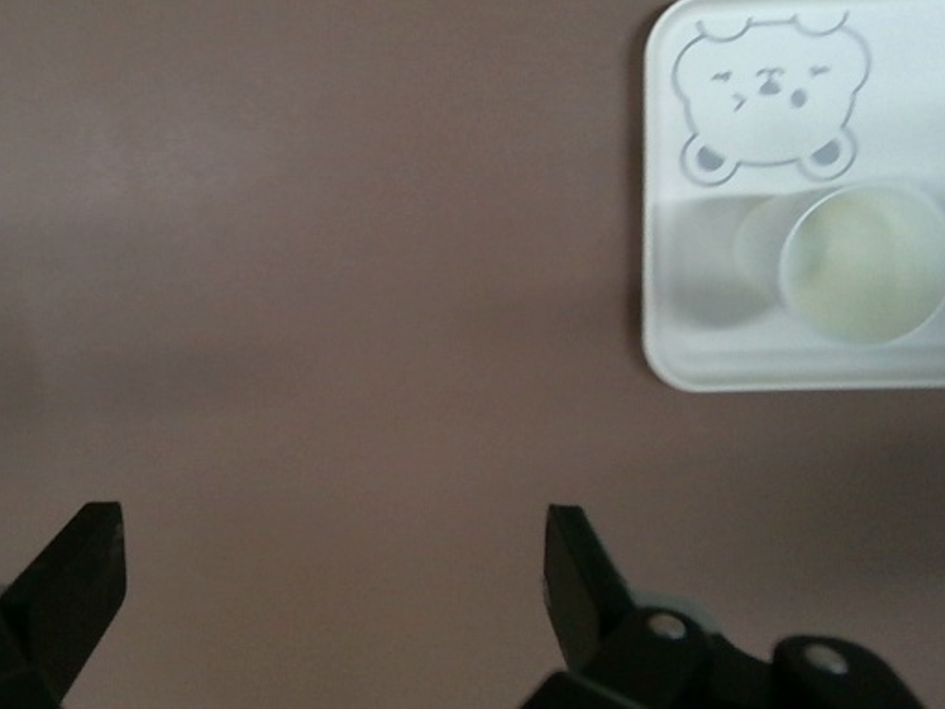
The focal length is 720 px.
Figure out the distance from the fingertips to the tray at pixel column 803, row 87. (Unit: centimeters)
~37.0 centimeters.
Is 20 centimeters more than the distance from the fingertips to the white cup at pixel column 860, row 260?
Nope.
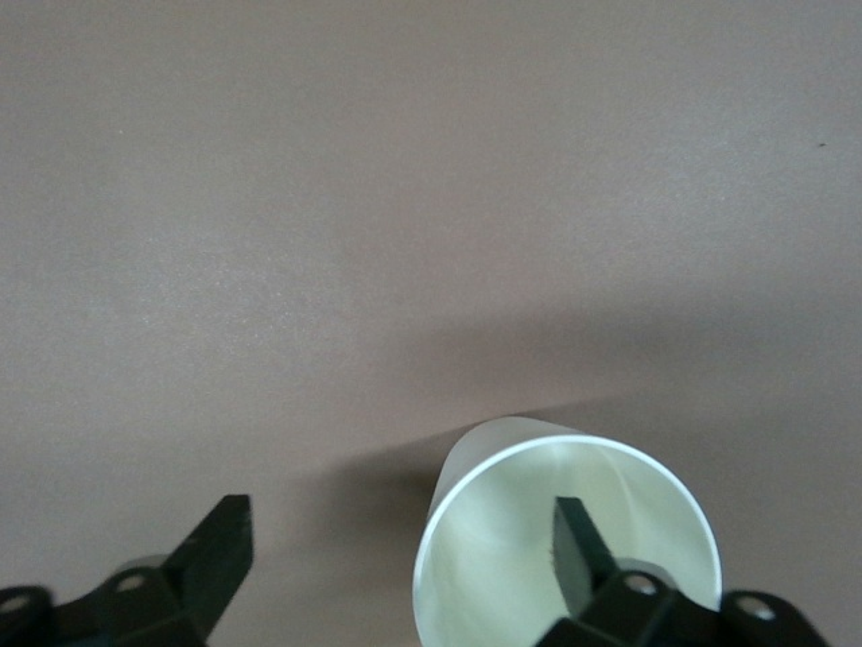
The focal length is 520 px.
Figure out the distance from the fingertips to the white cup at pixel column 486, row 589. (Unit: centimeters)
~5.1 centimeters.
